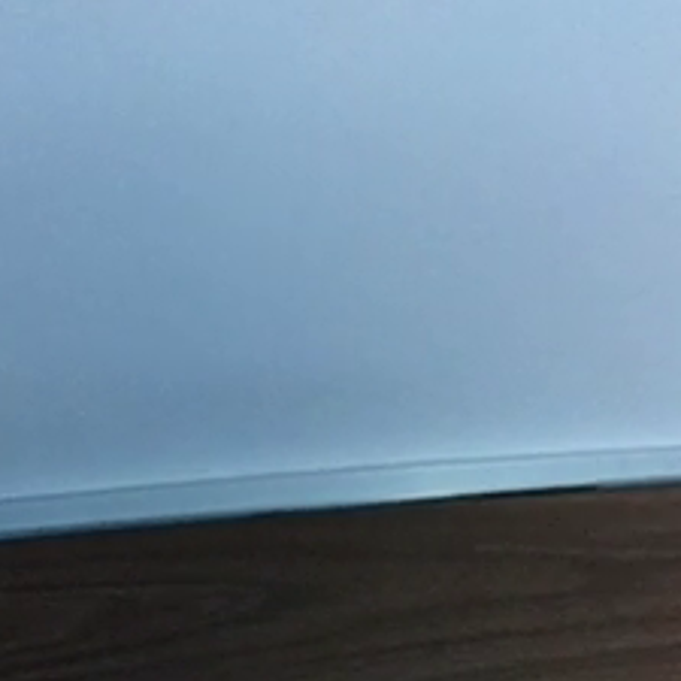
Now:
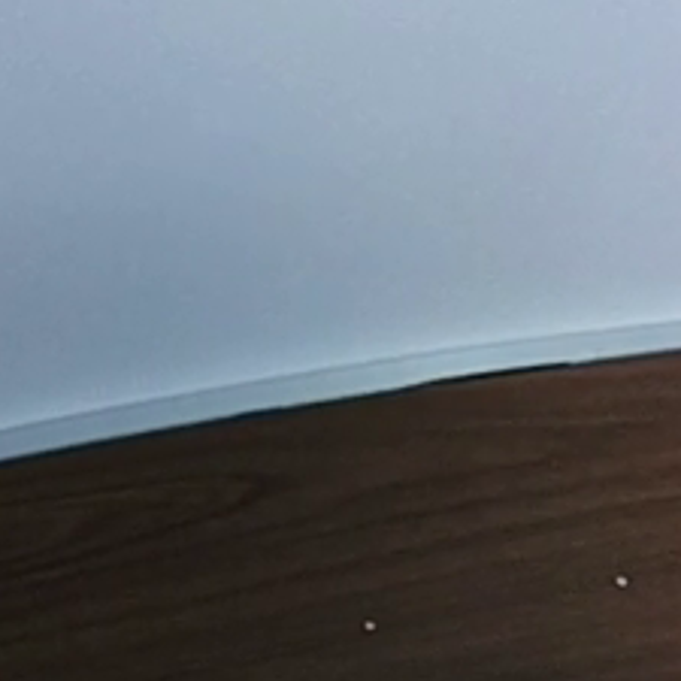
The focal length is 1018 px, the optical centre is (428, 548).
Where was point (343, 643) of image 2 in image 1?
out of view
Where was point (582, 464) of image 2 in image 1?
[607, 600]
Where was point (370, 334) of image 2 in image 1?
[400, 439]
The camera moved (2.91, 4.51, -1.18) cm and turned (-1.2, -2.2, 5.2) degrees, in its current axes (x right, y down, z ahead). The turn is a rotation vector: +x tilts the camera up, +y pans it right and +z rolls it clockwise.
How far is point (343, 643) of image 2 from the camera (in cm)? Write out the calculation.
Same point in image 1: out of view, so can't triangulate
Estimated depth ≈ 41.6 cm
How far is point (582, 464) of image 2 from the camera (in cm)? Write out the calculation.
Same point in image 1: (607, 600)
Lens distortion: small
Corrected for the turn = (607, 600) rotated by (1.2, 2.2, -5.2) degrees = (650, 561)
Disparity in y = 561 - 464 = 97 px
Pixels from centre = 561 - 548 = 13 px
Depth = (focal length · move down - pixels from centre · move ahead) / disparity = (1018 · 4.51 - 13 · (-1.18)) / 97 = (4591.18 - (-15.34)) / 97 = 4606.52 / 97 = 47.5 cm
